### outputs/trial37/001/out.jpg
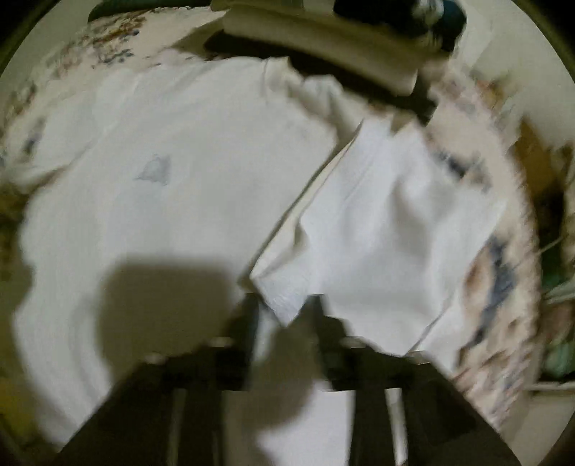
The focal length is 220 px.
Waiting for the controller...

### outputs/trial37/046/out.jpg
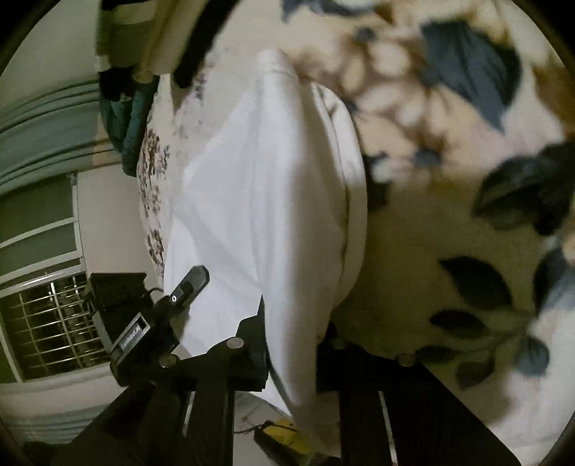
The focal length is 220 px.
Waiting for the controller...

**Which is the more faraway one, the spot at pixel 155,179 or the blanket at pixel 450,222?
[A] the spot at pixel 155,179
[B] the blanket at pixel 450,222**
[A] the spot at pixel 155,179

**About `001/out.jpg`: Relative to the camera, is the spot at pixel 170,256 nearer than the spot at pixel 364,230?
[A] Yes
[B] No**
[A] Yes

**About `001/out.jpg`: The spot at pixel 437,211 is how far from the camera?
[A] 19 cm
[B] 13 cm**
[B] 13 cm

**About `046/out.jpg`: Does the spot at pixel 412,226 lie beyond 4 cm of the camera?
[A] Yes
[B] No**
[A] Yes

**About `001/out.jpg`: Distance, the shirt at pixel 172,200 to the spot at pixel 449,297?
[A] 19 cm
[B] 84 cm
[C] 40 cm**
[A] 19 cm

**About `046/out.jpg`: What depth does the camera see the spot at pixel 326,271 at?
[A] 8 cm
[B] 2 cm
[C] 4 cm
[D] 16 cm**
[A] 8 cm

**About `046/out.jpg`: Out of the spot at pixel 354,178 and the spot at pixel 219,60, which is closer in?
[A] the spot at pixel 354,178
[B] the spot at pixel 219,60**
[A] the spot at pixel 354,178

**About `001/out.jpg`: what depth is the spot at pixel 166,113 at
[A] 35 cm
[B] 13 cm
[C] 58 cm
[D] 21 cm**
[B] 13 cm

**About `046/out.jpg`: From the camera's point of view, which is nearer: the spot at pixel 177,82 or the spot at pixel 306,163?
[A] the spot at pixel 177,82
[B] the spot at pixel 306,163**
[B] the spot at pixel 306,163

